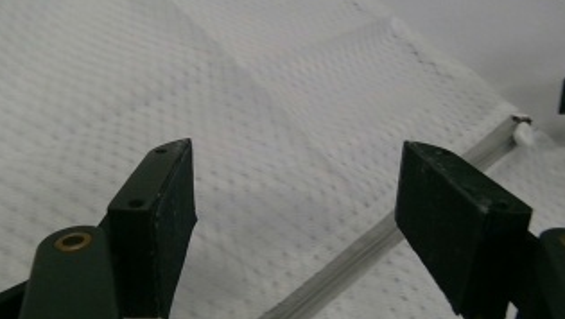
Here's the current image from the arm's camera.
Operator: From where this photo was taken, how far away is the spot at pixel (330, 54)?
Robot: 25.1 cm
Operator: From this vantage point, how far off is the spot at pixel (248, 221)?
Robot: 16.7 cm
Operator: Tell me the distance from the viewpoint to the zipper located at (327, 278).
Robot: 16.3 cm
